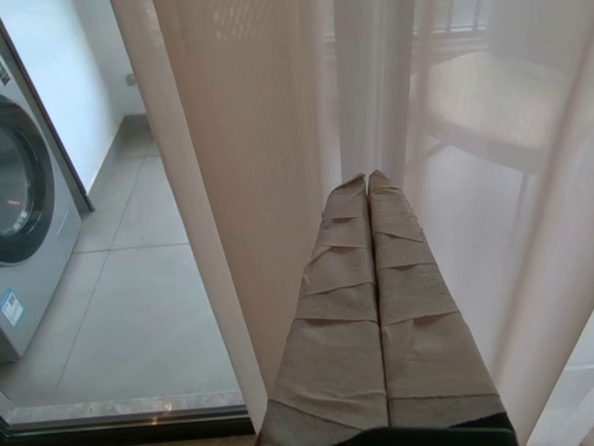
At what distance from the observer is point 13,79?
1364 millimetres

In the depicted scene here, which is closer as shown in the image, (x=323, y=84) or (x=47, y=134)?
(x=323, y=84)

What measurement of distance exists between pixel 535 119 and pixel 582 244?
0.15 m

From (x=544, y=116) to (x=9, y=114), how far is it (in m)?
1.35

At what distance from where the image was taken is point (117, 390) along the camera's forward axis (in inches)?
50.17

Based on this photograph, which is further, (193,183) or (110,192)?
(110,192)

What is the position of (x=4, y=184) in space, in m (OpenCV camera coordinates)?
(-0.764, -0.100, 1.296)

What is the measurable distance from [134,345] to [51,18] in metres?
1.09

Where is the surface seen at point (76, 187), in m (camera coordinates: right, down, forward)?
(-0.740, -0.118, 1.658)

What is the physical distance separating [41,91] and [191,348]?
2.985ft

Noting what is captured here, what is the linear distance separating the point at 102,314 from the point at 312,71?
1.30 meters

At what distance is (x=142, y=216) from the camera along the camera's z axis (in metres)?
1.69

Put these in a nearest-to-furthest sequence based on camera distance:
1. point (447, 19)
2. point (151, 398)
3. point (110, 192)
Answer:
point (447, 19) < point (151, 398) < point (110, 192)

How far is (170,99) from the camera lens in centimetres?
33.5

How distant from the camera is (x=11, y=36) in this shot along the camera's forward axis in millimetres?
1380

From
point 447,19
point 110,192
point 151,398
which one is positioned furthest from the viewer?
point 110,192

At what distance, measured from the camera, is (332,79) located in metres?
0.34

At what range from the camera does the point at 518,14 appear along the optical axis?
0.33m

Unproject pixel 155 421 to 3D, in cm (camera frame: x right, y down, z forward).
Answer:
(-32.4, 45.8, 113.3)

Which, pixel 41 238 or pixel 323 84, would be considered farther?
pixel 41 238

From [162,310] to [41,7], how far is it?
3.388 feet

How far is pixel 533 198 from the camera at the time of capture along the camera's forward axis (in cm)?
43.6

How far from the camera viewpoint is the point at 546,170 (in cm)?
41.6
